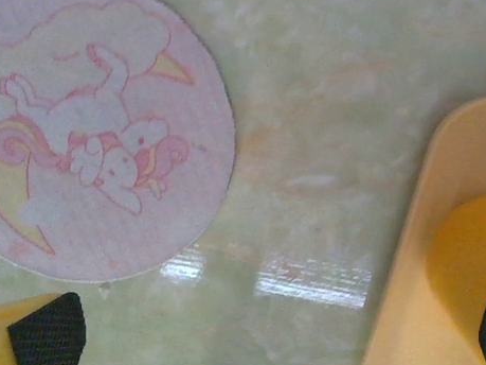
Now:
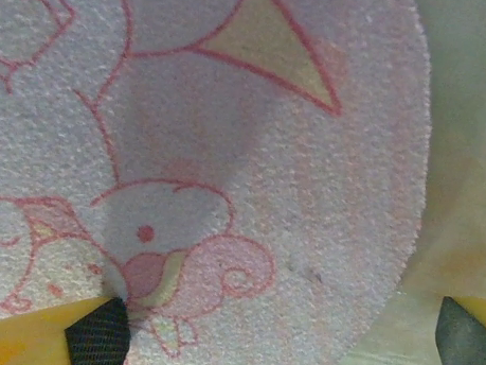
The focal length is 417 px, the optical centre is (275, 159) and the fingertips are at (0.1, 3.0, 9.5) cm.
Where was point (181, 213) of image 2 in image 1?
[152, 130]
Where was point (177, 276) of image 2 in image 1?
[154, 157]
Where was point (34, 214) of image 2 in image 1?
[103, 140]
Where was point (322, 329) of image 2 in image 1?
[213, 174]
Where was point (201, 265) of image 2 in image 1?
[162, 150]
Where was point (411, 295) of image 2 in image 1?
[246, 155]
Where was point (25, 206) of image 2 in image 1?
[100, 137]
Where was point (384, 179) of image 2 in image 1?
[215, 105]
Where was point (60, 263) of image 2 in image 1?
[113, 159]
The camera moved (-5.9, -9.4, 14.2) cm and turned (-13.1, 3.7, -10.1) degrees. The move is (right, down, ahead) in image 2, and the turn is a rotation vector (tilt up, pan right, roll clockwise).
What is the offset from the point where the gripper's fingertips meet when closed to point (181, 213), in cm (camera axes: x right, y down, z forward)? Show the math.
In image 1: (152, 130)
Lens distortion: small
With the camera's turn undone = (152, 130) rotated by (13.1, -3.7, 10.1) degrees = (131, 4)
Shift in y = 4 - 213 = -209 px
Pixels from centre = 4 - 159 = -155 px
Depth = (focal length · move down - pixels from centre · move ahead) / shift = (417 · (-9.4) - (-155) · 14.2) / (-209) = (-3919.8 - (-2201)) / (-209) = -1718.8 / (-209) = 8.2 cm
Right of the camera = (x - centre x) · depth / focal length = (181 - 275) · 8.2 / 417 = -1.8 cm
Down from the camera = (y - centre y) · depth / focal length = (213 - 159) · 8.2 / 417 = 1.1 cm
Offset = (right, down, depth) - fingertips = (-1.8, 1.1, 8.2) - (0.1, 3.0, 9.5) = (-1.9, -1.9, -1.3) cm
If I closed now, would that point be between the fingertips? no
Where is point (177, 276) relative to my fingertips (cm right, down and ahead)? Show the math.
In image 1: (154, 157)
Lens distortion: small
With the camera's turn undone = (154, 157) rotated by (13.1, -3.7, 10.1) degrees = (131, 34)
Shift in y = 34 - 276 = -242 px
Pixels from centre = 34 - 159 = -125 px
Depth = (focal length · move down - pixels from centre · move ahead) / shift = (417 · (-9.4) - (-125) · 14.2) / (-242) = (-3919.8 - (-1775)) / (-242) = -2144.8 / (-242) = 8.9 cm
Right of the camera = (x - centre x) · depth / focal length = (177 - 275) · 8.9 / 417 = -2.1 cm
Down from the camera = (y - centre y) · depth / focal length = (276 - 159) · 8.9 / 417 = 2.5 cm
Offset = (right, down, depth) - fingertips = (-2.1, 2.5, 8.9) - (0.1, 3.0, 9.5) = (-2.2, -0.5, -0.6) cm
If I closed now, would that point be between the fingertips? maybe
